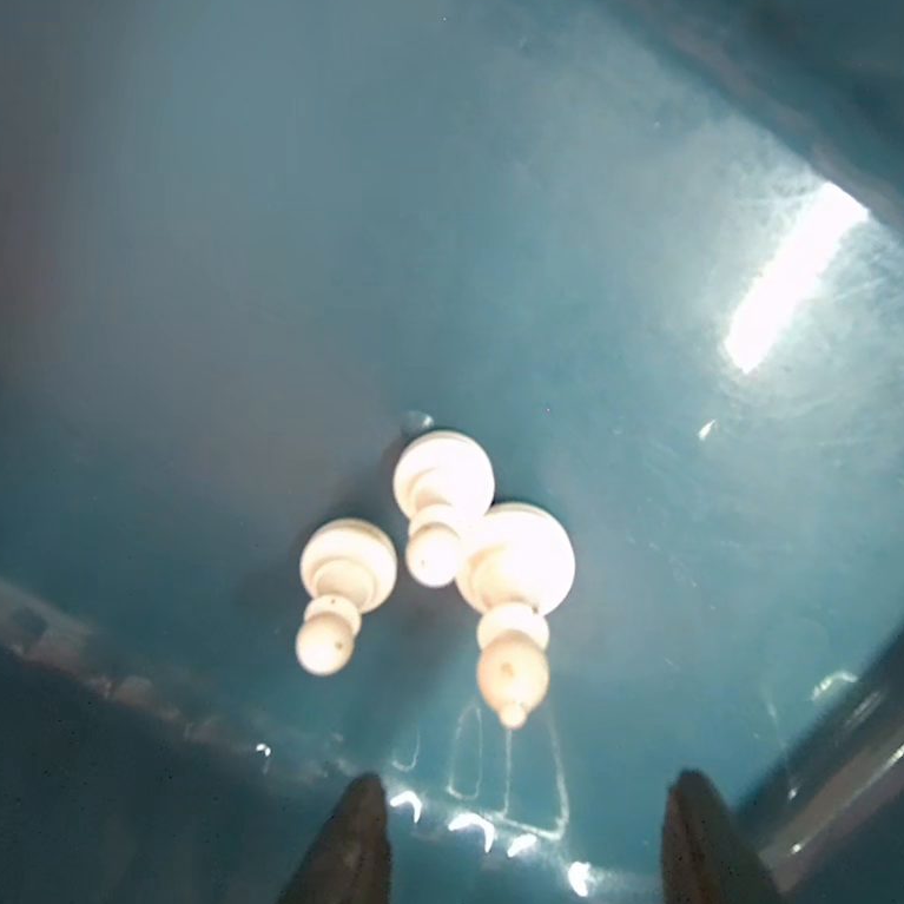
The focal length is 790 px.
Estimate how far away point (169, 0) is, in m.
0.10
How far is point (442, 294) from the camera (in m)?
0.12
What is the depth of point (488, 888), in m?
0.16
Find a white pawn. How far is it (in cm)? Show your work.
Location: (351, 554)
Edges: (343, 665), (350, 519)
Size in the image = √((350 - 343)² + (665 - 519)²) = 146 px
Real size ≈ 2.3 cm
Depth = focal length · real size / size in the image = 790 · 2.3 / 146 = 12.4 cm
